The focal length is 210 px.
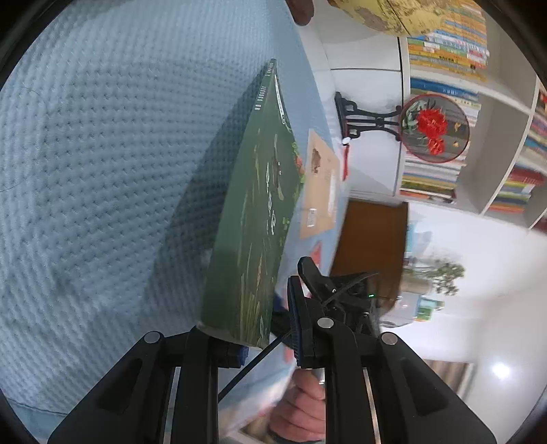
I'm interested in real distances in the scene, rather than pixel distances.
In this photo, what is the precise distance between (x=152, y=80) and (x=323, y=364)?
0.489 ft

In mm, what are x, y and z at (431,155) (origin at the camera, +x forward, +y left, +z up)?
(427, -436, 198)

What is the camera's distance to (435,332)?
1.09m

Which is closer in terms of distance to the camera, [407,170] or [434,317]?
[407,170]

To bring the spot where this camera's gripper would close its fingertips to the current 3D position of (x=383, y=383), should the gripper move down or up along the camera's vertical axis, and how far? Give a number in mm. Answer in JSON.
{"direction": "down", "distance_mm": 19}

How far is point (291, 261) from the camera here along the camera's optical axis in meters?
0.28

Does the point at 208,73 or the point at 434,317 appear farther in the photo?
the point at 434,317

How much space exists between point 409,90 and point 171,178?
530mm

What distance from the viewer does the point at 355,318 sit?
15.8cm

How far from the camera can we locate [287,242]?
25.5 centimetres

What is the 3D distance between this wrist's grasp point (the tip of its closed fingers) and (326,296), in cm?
5.2

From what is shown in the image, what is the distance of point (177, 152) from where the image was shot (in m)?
0.10

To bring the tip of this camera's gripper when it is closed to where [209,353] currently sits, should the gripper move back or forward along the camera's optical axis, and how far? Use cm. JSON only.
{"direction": "back", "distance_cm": 6.5}

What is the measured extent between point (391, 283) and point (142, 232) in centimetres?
69.9

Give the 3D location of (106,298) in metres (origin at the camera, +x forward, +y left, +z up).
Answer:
(0.073, 0.079, -0.033)

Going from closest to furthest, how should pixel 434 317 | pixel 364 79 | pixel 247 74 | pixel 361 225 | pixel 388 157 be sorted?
pixel 247 74 → pixel 364 79 → pixel 388 157 → pixel 361 225 → pixel 434 317

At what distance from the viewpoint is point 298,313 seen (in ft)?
0.30

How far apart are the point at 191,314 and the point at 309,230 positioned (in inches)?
9.40

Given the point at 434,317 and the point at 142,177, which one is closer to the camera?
the point at 142,177

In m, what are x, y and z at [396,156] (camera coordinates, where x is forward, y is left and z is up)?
(0.530, -0.377, 0.215)

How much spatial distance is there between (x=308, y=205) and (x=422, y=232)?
0.76 m

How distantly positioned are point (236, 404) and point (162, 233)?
0.25 m

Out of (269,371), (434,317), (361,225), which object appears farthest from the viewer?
(434,317)

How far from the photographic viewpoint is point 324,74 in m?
0.34

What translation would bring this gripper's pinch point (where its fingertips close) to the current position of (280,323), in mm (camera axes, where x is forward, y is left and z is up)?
(69, -10, -62)

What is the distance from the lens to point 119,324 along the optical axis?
0.260 ft

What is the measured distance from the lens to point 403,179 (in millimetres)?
654
